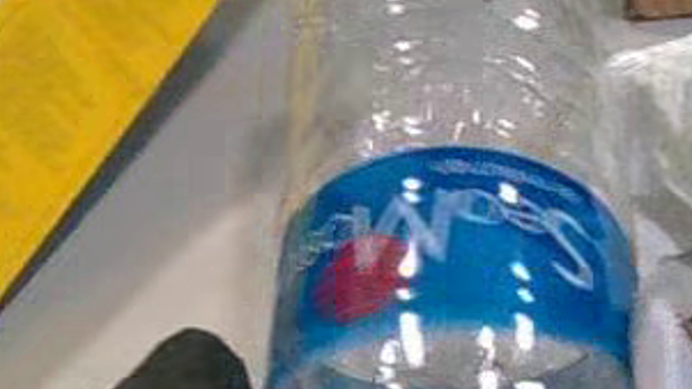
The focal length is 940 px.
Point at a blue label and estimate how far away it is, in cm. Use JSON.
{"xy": [451, 235], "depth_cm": 9.6}
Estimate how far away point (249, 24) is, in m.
0.215
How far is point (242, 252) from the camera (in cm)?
16.8
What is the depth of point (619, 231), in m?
0.109
